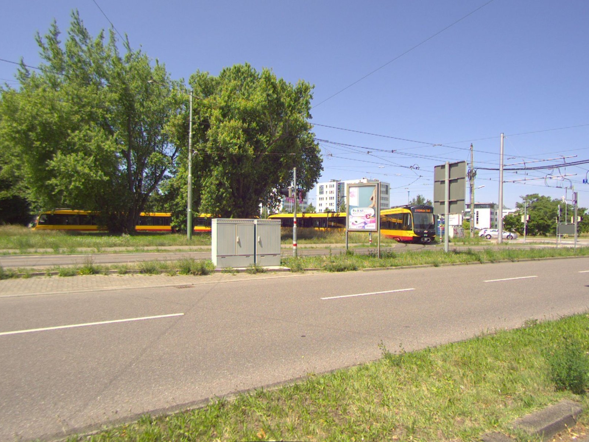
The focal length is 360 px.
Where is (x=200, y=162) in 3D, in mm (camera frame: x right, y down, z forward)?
(-8079, -4777, 30475)

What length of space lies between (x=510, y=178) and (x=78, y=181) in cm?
3825

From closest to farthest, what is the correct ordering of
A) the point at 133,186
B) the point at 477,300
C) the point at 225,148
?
the point at 477,300 < the point at 225,148 < the point at 133,186

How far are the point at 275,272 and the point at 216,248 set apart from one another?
216 cm

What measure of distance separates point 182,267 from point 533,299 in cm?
920

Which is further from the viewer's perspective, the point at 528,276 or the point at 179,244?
the point at 179,244

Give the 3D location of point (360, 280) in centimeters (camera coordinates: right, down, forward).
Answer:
(186, 162, 1043)

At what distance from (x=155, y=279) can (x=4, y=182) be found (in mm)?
68505

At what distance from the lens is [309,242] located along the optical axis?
2598 centimetres

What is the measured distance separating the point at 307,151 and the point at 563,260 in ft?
103

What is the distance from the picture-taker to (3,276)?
9.40 m

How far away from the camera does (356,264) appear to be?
44.0 feet

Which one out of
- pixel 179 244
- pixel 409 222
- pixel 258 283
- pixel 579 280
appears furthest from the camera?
pixel 409 222

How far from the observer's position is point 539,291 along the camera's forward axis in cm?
874

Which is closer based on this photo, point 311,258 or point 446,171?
point 311,258

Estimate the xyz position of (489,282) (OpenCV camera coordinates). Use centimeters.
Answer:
(527, 160, 1010)

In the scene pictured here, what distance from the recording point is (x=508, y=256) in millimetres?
18438

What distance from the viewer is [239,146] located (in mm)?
25904

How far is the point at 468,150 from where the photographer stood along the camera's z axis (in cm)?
4397

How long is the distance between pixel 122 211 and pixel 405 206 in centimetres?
2841

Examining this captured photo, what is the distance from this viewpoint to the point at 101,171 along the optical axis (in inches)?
1155

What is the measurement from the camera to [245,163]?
27518 millimetres
